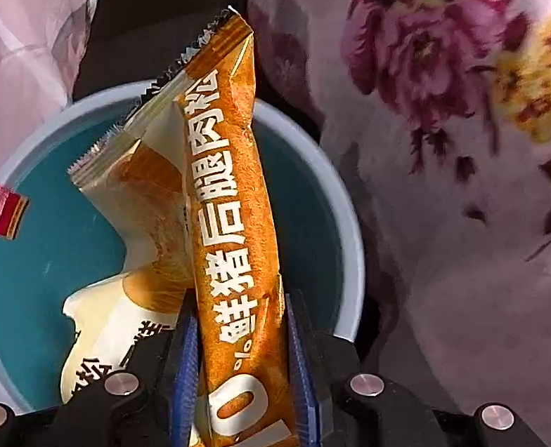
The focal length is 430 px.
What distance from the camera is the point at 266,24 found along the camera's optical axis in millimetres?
462

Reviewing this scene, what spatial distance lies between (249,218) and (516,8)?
0.469ft

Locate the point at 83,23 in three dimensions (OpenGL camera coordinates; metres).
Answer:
(-0.241, 0.254, -0.469)

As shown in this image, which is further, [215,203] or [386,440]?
[215,203]

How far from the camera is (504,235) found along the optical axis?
0.170 metres

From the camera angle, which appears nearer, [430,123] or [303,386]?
[303,386]

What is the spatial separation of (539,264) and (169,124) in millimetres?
144

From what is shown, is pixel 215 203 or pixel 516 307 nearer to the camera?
pixel 215 203

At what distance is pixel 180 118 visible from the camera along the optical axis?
117 millimetres

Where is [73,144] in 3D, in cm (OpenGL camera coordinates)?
(-13.3, 5.2, -26.0)

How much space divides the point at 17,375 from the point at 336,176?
0.715 ft

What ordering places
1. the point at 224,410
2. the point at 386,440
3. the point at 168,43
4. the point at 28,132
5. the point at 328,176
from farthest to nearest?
the point at 168,43, the point at 28,132, the point at 328,176, the point at 224,410, the point at 386,440

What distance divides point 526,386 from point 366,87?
19.1 centimetres

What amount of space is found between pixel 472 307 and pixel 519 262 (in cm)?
3.6

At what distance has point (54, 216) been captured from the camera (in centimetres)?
28.8

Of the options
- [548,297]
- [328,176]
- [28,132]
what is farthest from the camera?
[28,132]

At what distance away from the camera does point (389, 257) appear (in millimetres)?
300

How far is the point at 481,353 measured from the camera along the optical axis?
0.178 metres

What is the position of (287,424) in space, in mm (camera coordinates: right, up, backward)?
(4, -54, -108)

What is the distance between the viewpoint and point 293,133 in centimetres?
24.1

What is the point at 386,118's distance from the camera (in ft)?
0.823

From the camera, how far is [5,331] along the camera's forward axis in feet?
0.729
